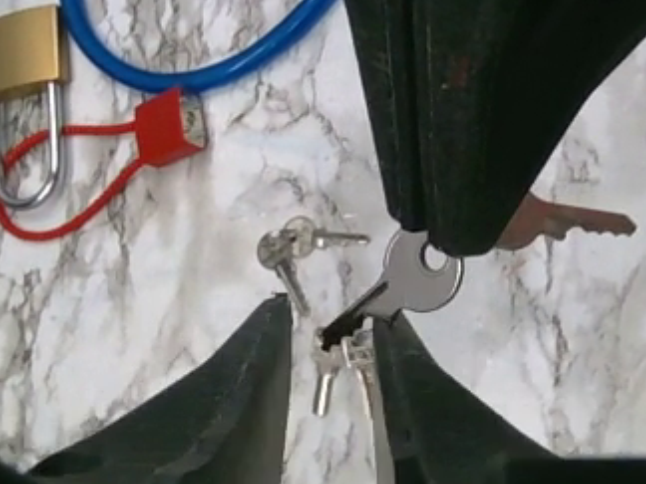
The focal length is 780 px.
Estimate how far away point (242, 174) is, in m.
0.400
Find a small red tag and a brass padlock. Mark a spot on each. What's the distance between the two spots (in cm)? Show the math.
Small red tag: pixel (170, 130), depth ≈ 39.3 cm
Brass padlock: pixel (20, 44), depth ≈ 43.7 cm
Difference in the image plane ≈ 11.0 cm
Depth difference = 43.7 - 39.3 = 4.4 cm
Straight-line distance = √(difference in the image plane² + depth difference²) = √(11.0² + 4.4²) = 11.8 cm
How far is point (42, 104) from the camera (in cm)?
44.6
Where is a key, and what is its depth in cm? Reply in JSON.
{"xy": [276, 245], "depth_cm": 38.6}
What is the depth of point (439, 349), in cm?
35.7
